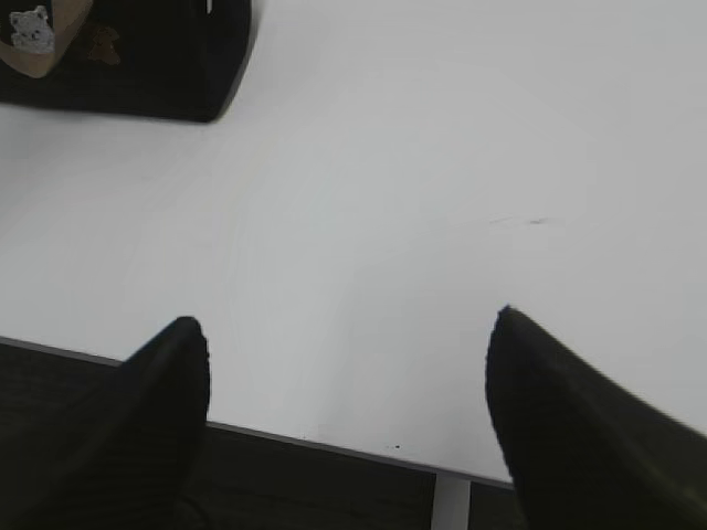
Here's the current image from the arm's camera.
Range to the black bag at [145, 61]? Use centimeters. It's 41.5cm away.
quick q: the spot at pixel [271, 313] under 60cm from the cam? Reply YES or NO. YES.
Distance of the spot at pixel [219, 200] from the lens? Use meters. Depth: 0.406m.
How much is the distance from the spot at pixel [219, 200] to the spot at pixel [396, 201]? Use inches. Approximately 5.2in.
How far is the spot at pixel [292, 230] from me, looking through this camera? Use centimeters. It's 39.2cm away.
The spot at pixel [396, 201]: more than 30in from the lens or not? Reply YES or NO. NO.
